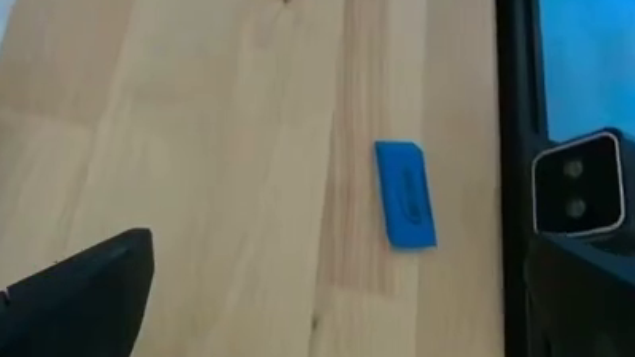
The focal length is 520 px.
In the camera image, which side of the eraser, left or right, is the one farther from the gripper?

right

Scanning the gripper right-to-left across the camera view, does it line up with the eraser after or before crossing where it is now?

before

